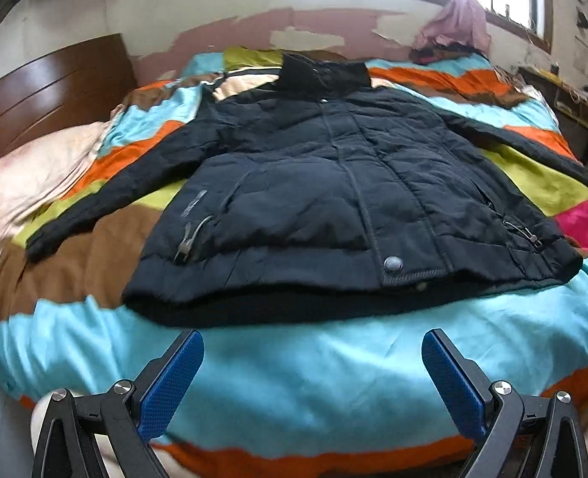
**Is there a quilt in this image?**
Yes

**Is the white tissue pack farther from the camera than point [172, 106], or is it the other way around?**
No white tissue pack visible

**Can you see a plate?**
No

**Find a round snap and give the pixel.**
[392, 264]

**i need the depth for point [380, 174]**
9.0 in

